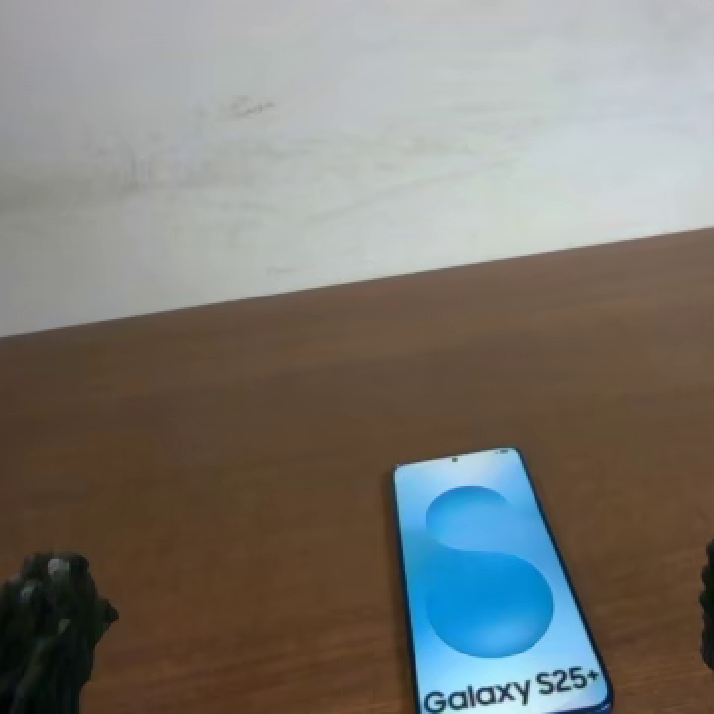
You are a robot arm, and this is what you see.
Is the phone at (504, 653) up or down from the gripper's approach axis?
down
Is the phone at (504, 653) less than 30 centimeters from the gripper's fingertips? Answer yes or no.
yes
